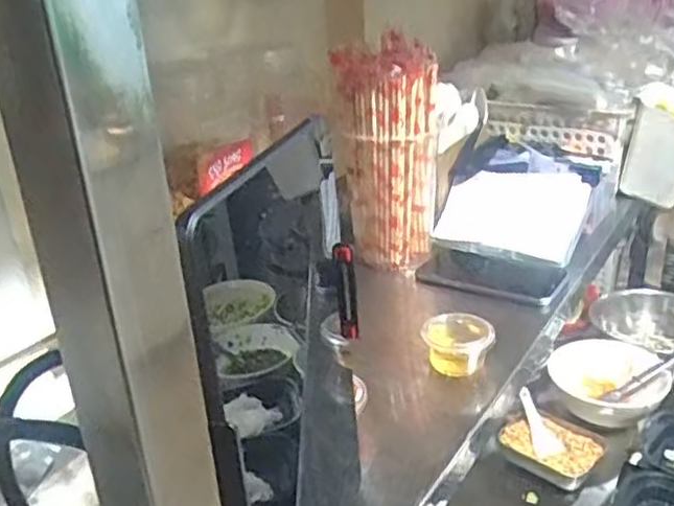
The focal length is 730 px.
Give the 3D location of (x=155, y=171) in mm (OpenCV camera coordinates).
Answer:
(-55, -25, 224)

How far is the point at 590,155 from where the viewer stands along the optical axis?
90.9 cm

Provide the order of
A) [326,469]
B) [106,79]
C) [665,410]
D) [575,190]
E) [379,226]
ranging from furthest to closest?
1. [665,410]
2. [575,190]
3. [379,226]
4. [326,469]
5. [106,79]

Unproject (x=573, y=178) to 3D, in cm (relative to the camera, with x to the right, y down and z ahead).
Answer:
(27.9, -8.8, 84.1)

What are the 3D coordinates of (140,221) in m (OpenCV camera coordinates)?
(-0.059, -0.010, 0.224)

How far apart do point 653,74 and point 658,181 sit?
0.167m

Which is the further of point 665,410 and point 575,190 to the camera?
point 665,410

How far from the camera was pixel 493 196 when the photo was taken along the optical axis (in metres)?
0.906

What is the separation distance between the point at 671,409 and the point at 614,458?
11.4 centimetres

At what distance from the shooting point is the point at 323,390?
0.614 metres

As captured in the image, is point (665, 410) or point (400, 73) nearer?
point (400, 73)

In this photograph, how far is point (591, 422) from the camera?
1080 millimetres

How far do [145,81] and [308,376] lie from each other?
427 millimetres

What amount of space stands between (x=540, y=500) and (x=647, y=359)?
34.4cm

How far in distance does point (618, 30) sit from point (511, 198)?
1.115 feet

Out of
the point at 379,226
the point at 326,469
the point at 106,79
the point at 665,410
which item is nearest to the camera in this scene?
the point at 106,79

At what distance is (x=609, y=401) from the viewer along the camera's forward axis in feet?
3.508

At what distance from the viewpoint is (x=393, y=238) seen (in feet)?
2.547

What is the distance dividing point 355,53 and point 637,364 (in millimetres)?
748

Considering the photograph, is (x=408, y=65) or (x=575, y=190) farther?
(x=575, y=190)

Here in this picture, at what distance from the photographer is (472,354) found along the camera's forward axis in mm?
590

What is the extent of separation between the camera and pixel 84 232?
0.700ft

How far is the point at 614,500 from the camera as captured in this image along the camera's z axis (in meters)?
0.901
